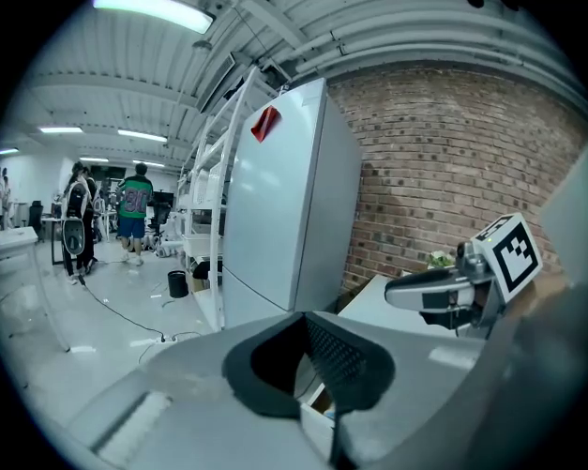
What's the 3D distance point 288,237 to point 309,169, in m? I get 0.215 m.
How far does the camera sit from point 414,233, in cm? Maybe 63.7 cm.
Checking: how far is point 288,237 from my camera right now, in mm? Estimated at 429 mm.
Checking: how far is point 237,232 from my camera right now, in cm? Maybe 62.4 cm.
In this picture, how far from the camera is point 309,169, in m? Its depth is about 0.393 m.
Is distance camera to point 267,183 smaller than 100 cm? Yes.
